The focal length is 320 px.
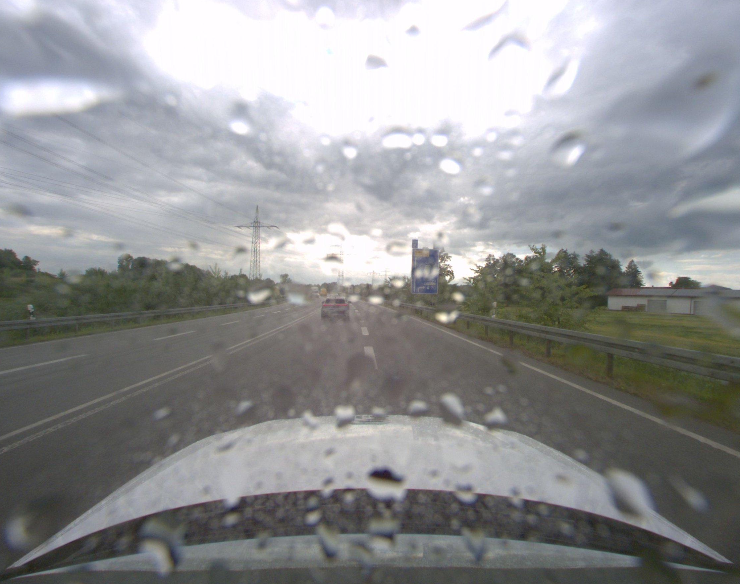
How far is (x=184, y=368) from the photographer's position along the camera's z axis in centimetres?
672

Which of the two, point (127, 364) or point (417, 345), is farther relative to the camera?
point (417, 345)

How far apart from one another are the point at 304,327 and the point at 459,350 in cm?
897

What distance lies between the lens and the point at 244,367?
6.97m

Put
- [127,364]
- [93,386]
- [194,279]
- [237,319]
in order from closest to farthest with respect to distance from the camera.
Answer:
1. [93,386]
2. [127,364]
3. [237,319]
4. [194,279]

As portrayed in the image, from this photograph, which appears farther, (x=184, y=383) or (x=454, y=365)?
(x=454, y=365)

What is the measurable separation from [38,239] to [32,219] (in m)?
0.41

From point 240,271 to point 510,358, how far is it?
45.1m

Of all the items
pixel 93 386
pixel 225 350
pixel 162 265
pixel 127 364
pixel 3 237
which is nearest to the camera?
pixel 93 386

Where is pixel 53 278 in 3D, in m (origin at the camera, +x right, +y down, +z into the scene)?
(-6.93, -0.30, 6.79)

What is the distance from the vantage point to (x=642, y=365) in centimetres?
684

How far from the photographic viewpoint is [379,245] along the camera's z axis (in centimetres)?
3351

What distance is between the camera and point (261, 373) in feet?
20.9

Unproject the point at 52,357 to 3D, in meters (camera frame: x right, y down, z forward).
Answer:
(-8.43, 1.72, 8.24)

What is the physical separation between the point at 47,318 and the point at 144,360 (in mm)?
2068

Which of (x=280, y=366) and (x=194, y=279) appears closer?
(x=280, y=366)

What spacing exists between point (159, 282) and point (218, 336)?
84.0 ft

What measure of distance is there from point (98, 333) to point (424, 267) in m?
26.7

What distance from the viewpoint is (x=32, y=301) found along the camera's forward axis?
6.40 m

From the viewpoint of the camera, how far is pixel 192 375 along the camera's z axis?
20.6ft

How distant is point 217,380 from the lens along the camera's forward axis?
19.0ft

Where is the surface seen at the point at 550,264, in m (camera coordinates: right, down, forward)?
(10.23, -1.55, 18.63)

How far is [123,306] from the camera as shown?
22.3m
